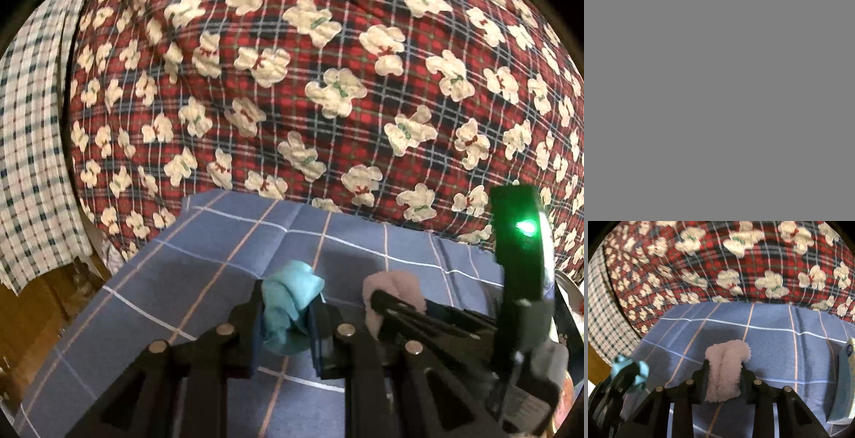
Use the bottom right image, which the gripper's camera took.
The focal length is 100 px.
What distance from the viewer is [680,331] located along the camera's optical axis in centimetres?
21.7

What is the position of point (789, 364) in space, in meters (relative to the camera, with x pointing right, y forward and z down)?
(0.096, 0.119, 0.041)

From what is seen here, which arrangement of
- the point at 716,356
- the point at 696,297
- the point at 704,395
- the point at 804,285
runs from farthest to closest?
the point at 696,297 → the point at 804,285 → the point at 716,356 → the point at 704,395

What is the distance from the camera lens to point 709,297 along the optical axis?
0.924 feet

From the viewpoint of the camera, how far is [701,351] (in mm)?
169

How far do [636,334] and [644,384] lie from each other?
2.276 ft

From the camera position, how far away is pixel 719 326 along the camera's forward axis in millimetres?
204

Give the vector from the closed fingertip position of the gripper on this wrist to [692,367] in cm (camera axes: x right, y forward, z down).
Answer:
(-4.8, 2.2, 1.3)

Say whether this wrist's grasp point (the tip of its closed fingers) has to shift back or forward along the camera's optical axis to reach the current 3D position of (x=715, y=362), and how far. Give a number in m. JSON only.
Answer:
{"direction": "back", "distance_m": 0.018}

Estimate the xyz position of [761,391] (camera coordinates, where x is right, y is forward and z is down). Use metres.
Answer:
(0.029, 0.065, 0.042)

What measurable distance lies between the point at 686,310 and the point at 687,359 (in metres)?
0.172

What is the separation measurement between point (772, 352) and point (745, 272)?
162 millimetres

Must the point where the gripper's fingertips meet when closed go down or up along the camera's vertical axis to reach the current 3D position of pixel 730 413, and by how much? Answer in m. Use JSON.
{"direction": "down", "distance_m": 0.054}

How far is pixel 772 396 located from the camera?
63mm

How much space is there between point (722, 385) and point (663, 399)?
0.058 meters

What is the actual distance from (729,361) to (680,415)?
0.074 metres

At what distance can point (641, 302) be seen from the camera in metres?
0.380

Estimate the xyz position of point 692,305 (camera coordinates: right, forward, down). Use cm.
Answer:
(-9.2, 29.8, -9.4)

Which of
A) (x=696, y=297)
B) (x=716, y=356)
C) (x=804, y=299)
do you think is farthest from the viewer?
(x=696, y=297)

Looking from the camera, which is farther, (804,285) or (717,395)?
(804,285)

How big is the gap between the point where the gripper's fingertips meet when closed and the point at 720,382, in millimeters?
35

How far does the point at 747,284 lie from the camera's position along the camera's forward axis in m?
0.201

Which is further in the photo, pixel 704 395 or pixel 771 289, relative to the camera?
pixel 771 289

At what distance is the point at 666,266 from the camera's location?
20.2cm

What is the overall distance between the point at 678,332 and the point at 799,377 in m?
0.242

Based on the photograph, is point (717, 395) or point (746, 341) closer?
point (717, 395)

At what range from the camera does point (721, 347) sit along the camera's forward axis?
12.9 cm
